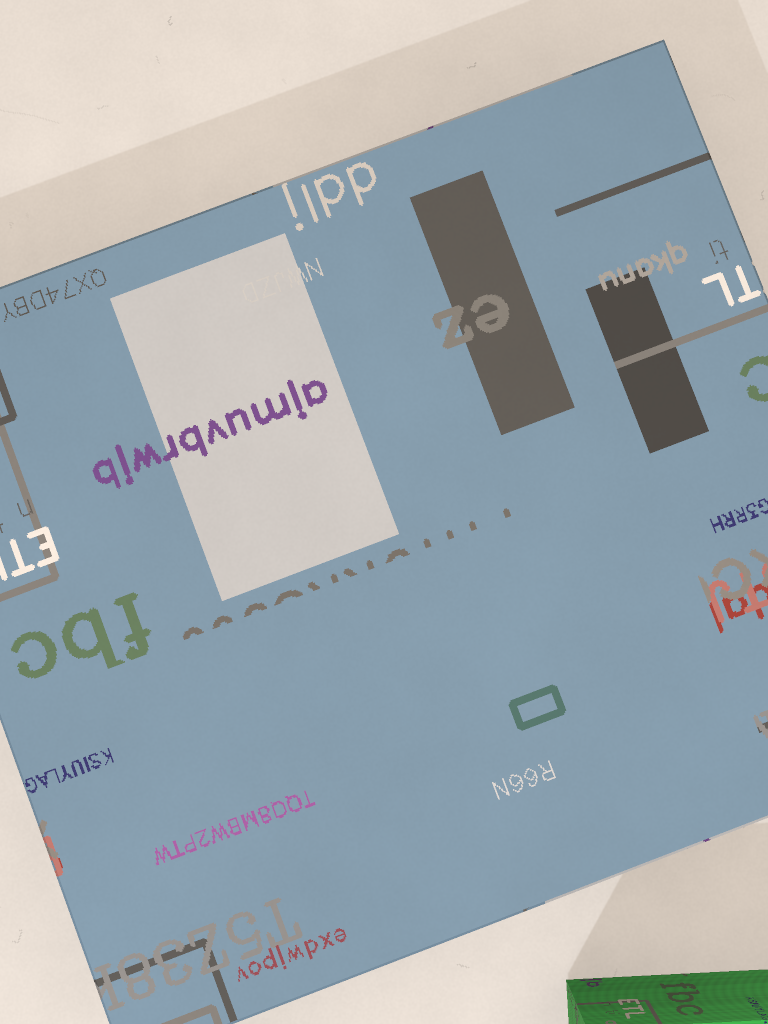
Has the surface at (273, 426) got more than 10 centimeters of space between it and the camera? -> yep
How far off is the surface at (101, 373) from whoever took this picture in cm? -> 23.1
Measure the straight-line distance from the surface at (482, 472) to the surface at (101, 373). Give it in cm. -> 8.8
Please tell me the depth of the surface at (423, 927) as seen from the camera. Give it in cm. -> 22.5
Find the distance between the surface at (576, 703) and the camera. Give it in cm. -> 22.7
Between the surface at (423, 927) and the surface at (731, 616), what's the distance in cm? -> 9.6
